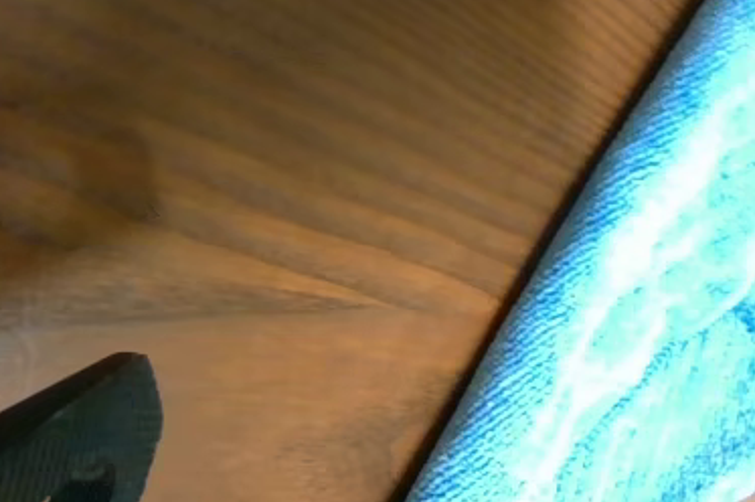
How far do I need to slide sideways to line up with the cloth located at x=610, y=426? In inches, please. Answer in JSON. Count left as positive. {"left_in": -2.0}
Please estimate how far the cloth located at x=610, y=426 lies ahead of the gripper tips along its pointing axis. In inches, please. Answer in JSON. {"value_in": 3.4}
